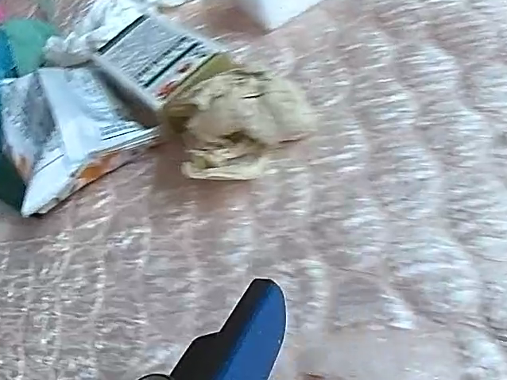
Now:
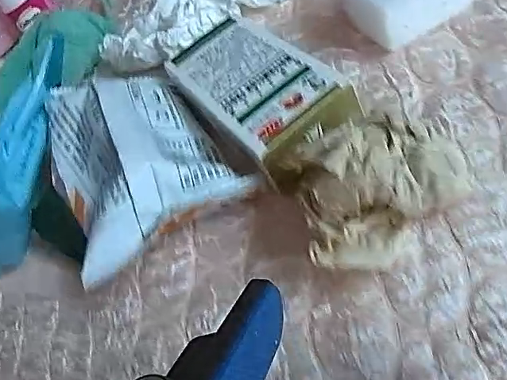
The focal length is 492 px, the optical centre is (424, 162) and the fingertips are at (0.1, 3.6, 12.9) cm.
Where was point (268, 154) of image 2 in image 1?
[163, 106]
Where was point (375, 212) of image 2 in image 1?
[239, 142]
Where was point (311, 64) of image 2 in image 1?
[202, 41]
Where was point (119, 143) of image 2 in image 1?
[55, 111]
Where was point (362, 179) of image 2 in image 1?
[222, 112]
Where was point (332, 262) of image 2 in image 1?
[202, 177]
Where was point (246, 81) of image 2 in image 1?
[153, 58]
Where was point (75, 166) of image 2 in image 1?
[21, 135]
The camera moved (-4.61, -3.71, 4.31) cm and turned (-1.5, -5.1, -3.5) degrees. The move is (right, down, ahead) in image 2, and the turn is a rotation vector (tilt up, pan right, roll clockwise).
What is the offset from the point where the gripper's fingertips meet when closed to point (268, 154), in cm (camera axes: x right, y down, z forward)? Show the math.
Same point in image 1: (163, 106)
Lens distortion: too large to triangulate
Estimated depth ~ 18.1 cm
Right of the camera ~ -6.0 cm
Down from the camera ~ -0.3 cm
Offset = (right, down, depth) - fingertips = (-6.0, -0.3, 18.1) - (0.1, 3.6, 12.9) = (-6.1, -3.9, 5.2) cm
Between the fingers? no
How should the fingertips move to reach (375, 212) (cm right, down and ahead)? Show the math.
Same point in image 1: (239, 142)
Lens distortion: small
Without the rotation = (239, 142) rotated by (1.5, 5.1, 3.5) degrees = (289, 120)
Shift in y = 120 - 212 = -92 px
Pixels from centre = 120 - 162 = -42 px
Depth = (focal length * move down - pixels from centre * move ahead) / shift = (492 * (-3.71) - (-42) * 4.31) / (-92) = (-1825.32 - (-181.02)) / (-92) = -1644.3 / (-92) = 17.9 cm
Right of the camera = (x - centre x) * depth / focal length = (375 - 424) * 17.9 / 492 = -1.8 cm
Down from the camera = (y - centre y) * depth / focal length = (212 - 162) * 17.9 / 492 = 1.8 cm
Offset = (right, down, depth) - fingertips = (-1.8, 1.8, 17.9) - (0.1, 3.6, 12.9) = (-1.9, -1.8, 5.0) cm
Between the fingers? no
